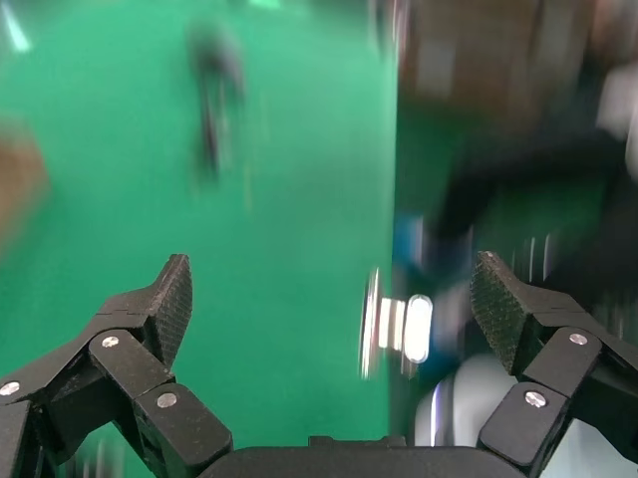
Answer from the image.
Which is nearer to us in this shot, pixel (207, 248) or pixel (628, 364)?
pixel (628, 364)
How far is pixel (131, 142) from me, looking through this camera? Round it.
approximately 38 cm
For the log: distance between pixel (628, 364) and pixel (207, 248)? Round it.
approximately 29 cm
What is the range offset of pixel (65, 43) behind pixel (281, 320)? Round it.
approximately 10 cm
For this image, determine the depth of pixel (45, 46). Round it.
approximately 42 cm
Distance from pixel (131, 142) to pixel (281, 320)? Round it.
approximately 21 cm
